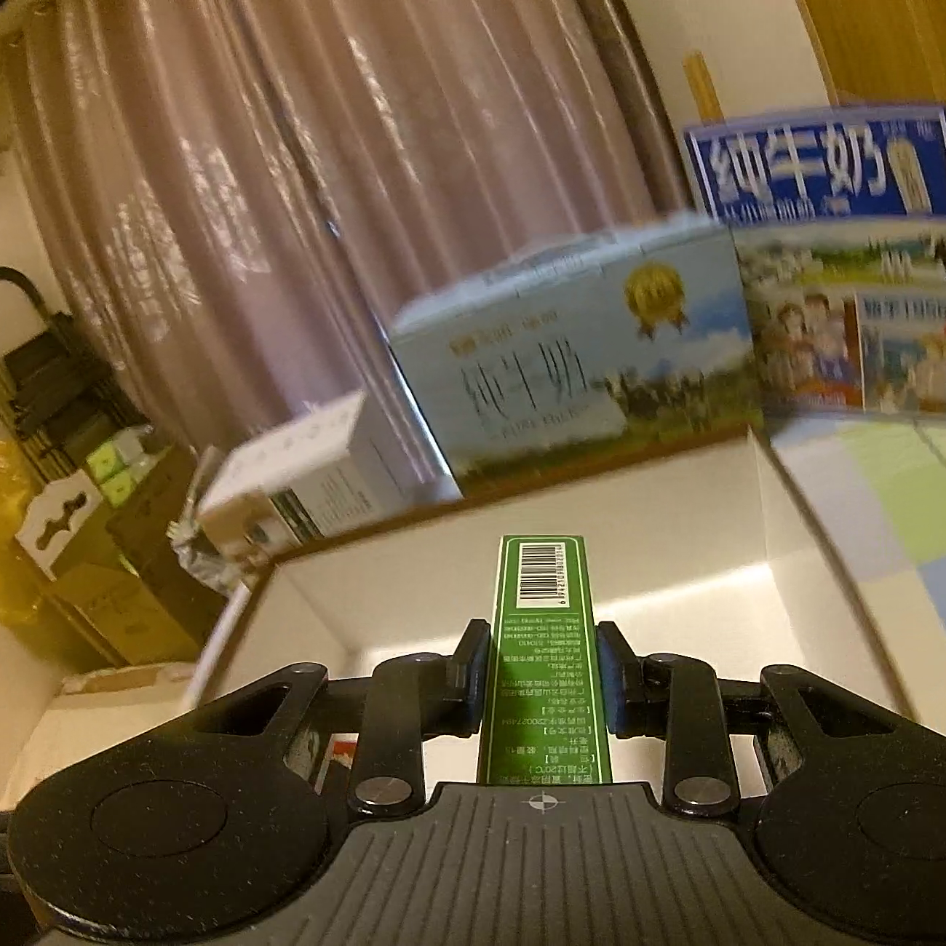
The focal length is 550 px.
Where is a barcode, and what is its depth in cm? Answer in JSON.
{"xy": [541, 586], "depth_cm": 14.1}
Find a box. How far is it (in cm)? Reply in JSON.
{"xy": [589, 349], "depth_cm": 40.3}
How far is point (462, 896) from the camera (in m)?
0.041
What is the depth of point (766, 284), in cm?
41.7
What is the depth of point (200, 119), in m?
0.973
